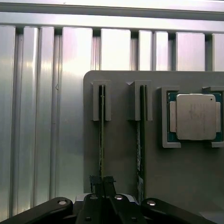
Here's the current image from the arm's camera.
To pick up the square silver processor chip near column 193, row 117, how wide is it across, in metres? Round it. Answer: 0.04 m or so.
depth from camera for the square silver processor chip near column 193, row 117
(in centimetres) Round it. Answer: Its depth is about 17 cm.
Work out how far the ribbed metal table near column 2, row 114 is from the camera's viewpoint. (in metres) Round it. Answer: 0.19 m.
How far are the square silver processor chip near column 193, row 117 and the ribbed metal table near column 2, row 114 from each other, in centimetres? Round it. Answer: Somewhere around 18 cm.
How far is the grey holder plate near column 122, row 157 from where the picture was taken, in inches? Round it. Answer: Around 7 in.
